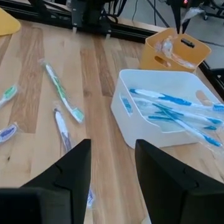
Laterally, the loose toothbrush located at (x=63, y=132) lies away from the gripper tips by 0.063 m left.
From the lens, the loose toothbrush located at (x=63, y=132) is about 0.344 m away.
